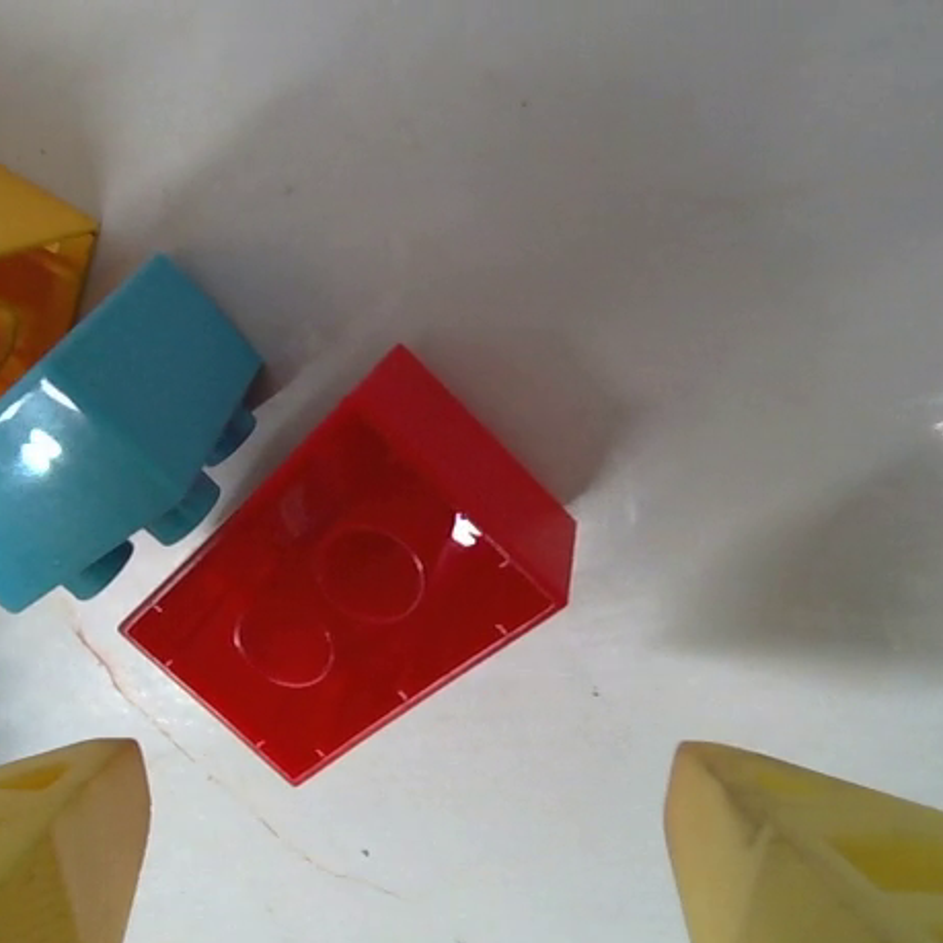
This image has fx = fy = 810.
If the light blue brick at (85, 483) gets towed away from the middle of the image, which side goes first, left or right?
left

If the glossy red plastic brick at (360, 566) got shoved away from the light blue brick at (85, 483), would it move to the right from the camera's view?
yes

